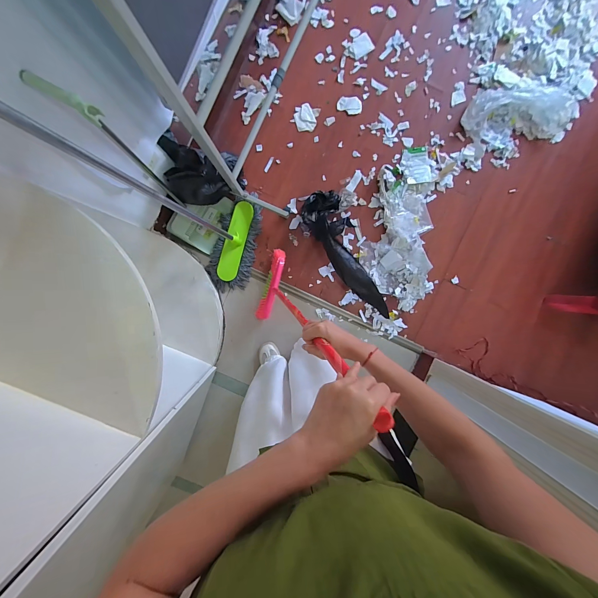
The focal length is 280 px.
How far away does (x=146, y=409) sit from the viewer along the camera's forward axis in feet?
2.092

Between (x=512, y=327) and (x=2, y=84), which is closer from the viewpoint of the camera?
(x=2, y=84)

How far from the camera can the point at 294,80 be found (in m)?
1.230

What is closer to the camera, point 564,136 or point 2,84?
point 2,84

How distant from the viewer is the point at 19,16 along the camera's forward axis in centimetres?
47.7

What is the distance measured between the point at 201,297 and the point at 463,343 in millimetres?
1235

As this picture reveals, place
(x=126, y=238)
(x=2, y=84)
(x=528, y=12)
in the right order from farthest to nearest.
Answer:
(x=528, y=12)
(x=126, y=238)
(x=2, y=84)

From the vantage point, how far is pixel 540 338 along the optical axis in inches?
52.00

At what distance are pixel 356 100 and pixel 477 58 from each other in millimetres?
576

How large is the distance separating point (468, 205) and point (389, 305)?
0.575 m

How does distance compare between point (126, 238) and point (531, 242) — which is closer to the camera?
point (126, 238)

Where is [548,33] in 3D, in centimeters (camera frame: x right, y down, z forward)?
(110.3, -117.2, 121.5)

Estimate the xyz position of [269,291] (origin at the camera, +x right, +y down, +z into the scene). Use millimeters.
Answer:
(-127, -31, 1194)

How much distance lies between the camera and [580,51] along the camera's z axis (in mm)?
1209

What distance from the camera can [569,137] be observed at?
4.085 ft

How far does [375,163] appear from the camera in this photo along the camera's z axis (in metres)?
1.261

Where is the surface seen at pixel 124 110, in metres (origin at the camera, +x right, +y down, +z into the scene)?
(-0.468, -0.504, 0.738)

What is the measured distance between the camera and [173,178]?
3.362 ft

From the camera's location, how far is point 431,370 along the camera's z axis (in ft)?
3.827

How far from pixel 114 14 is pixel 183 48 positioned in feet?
1.424

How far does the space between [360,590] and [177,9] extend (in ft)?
3.555

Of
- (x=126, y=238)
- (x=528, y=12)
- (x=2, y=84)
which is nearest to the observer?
(x=2, y=84)

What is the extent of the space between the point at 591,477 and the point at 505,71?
154.3 centimetres
